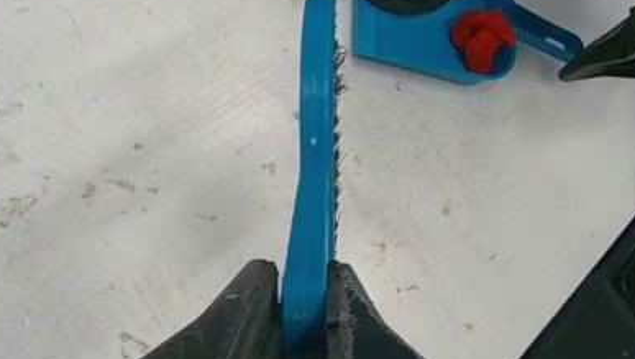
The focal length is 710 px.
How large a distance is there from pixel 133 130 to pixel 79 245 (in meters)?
0.063

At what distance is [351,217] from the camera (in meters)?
0.395

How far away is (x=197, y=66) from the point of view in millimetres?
376

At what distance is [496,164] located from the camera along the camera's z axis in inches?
18.24

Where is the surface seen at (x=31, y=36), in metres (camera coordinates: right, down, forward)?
(-0.134, -0.067, 0.337)

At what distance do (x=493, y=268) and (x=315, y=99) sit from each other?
0.924 feet

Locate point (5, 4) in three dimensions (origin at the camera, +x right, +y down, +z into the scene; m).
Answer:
(-0.146, -0.082, 0.335)

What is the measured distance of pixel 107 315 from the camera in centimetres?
31.5

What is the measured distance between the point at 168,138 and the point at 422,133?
0.535ft

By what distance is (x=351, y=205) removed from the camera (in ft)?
1.304

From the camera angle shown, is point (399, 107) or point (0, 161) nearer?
point (0, 161)

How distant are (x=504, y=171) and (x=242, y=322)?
38.4cm

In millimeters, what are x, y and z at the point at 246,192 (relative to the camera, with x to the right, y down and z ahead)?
(-36, 7, 368)

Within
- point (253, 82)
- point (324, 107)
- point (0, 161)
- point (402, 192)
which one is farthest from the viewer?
point (402, 192)

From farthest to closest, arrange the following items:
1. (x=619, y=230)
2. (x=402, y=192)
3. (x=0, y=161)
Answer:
(x=619, y=230) → (x=402, y=192) → (x=0, y=161)

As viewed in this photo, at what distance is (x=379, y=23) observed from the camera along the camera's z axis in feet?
1.457

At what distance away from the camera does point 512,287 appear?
439mm

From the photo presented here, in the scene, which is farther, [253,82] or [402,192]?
[402,192]

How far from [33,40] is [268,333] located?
268mm

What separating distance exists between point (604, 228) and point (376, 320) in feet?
1.423

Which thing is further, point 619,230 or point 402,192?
point 619,230

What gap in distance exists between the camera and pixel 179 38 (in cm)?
37.6

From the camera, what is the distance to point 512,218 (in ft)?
1.498
